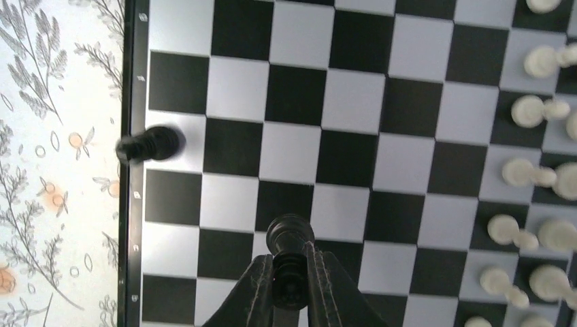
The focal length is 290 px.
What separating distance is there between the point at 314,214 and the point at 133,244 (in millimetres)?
107

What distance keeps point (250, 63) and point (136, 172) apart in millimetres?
88

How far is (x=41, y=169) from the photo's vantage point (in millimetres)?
177

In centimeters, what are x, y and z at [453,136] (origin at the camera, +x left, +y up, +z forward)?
(-9.2, 1.7, 16.4)

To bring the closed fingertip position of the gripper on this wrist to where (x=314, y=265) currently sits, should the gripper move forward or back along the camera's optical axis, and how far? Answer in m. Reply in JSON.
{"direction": "back", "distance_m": 0.018}

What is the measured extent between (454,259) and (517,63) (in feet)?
0.383

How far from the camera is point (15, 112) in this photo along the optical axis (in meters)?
0.172

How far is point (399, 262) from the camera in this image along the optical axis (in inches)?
6.84

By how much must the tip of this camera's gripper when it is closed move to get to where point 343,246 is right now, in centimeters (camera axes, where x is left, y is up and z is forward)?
(-3.0, -1.3, 7.6)

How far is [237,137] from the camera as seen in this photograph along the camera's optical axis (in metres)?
0.161

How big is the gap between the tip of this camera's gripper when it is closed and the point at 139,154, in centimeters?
8.2

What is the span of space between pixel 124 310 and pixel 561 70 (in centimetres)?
28.6

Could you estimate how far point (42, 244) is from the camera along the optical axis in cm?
18.4

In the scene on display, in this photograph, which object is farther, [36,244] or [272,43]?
[36,244]

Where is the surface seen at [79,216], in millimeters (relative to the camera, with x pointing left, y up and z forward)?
(133, -32, 182)

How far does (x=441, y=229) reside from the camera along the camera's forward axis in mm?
171

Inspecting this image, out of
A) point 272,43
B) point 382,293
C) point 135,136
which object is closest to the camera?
point 135,136

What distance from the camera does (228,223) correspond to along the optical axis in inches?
6.62

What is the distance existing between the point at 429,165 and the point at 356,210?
4.8 centimetres

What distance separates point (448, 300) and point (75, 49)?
0.881ft

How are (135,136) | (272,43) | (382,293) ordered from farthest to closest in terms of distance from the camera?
(382,293)
(272,43)
(135,136)

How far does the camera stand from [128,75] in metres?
0.156

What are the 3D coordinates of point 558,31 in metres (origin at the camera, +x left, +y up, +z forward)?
(-0.145, 0.072, 0.157)

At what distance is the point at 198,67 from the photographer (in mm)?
156

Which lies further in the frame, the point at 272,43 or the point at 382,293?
the point at 382,293

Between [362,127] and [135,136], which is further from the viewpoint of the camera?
[362,127]

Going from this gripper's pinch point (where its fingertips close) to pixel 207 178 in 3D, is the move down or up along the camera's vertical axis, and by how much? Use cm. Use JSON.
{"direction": "up", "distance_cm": 2.7}
